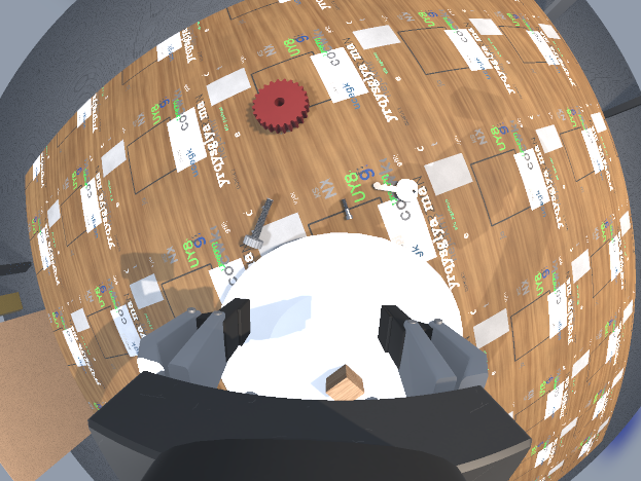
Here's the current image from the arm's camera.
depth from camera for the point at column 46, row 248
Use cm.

Around 27.4 centimeters.

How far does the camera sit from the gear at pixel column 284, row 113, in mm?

Around 230 millimeters.

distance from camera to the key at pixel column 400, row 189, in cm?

Around 24.2 centimeters.

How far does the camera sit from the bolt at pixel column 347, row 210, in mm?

Around 244 millimeters.

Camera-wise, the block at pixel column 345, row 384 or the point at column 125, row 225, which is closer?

The block at pixel column 345, row 384.

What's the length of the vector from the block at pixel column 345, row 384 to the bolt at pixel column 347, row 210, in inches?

Around 6.8 inches.

